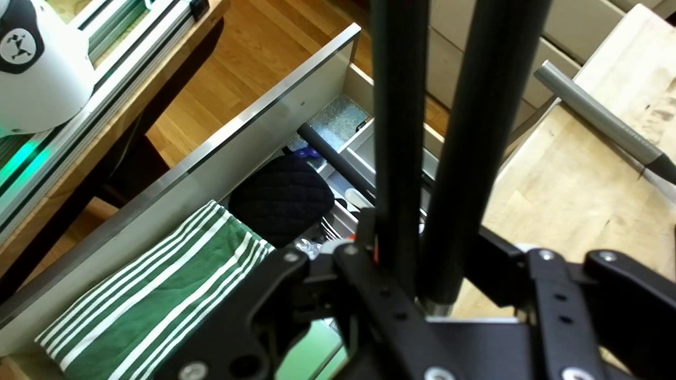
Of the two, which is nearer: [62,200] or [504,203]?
[504,203]

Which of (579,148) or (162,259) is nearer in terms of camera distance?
(579,148)

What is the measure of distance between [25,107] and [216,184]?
0.312 meters

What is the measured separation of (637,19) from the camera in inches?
20.80

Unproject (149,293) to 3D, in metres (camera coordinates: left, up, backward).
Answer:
(0.301, -0.160, -0.609)

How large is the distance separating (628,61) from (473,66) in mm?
536

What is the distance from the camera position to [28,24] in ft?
1.323

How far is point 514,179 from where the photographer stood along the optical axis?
1.338 feet

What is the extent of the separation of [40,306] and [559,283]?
67.4 cm

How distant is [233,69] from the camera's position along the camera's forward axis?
1505 mm

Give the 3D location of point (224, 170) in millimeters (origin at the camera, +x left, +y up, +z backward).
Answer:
(212, 37, -705)

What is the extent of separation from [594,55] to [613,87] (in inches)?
1.97

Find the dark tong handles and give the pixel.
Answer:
[467,153]

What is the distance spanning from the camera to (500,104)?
0.102 meters

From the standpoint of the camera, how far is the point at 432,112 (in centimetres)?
152.6

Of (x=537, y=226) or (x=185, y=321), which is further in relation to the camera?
(x=185, y=321)

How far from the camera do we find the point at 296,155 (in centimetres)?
81.1

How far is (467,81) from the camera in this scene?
10.4 cm
